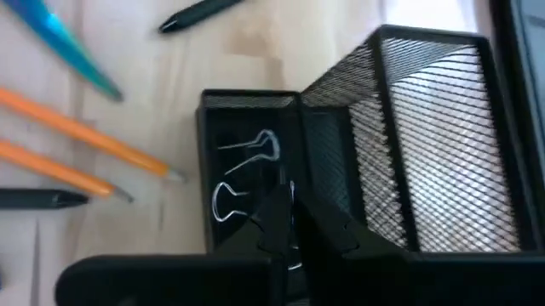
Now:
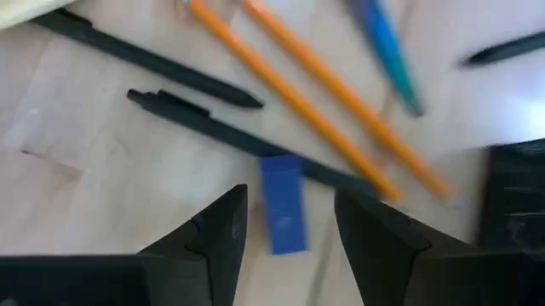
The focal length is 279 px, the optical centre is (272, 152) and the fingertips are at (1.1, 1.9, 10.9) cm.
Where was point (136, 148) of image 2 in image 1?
out of view
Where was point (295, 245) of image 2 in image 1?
out of view
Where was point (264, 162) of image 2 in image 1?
out of view
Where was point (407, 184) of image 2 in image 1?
[122, 174]
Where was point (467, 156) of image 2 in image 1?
[182, 122]
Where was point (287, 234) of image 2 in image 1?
out of view
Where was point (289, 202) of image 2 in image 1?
out of view
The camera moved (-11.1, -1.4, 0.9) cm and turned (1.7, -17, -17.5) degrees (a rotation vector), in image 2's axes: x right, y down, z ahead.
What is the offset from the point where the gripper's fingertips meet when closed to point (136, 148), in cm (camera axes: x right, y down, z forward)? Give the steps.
In image 1: out of view, so can't triangulate
Depth by eye ~ 14.5 cm
Right of the camera = (x - centre x) * depth / focal length = (136 - 272) * 14.5 / 279 = -7.1 cm
Down from the camera = (y - centre y) * depth / focal length = (148 - 152) * 14.5 / 279 = -0.2 cm
Offset = (right, down, depth) - fingertips = (-7.1, -0.2, 14.5) - (1.1, 1.9, 10.9) = (-8.2, -2.1, 3.6) cm
Between the fingers? no
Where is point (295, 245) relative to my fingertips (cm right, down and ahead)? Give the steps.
In image 1: out of view, so can't triangulate
Depth by eye ~ 13.9 cm
Right of the camera = (x - centre x) * depth / focal length = (295 - 272) * 13.9 / 279 = 1.1 cm
Down from the camera = (y - centre y) * depth / focal length = (245 - 152) * 13.9 / 279 = 4.6 cm
Offset = (right, down, depth) - fingertips = (1.1, 4.6, 13.9) - (1.1, 1.9, 10.9) = (0.0, 2.7, 3.0) cm
Between the fingers? no
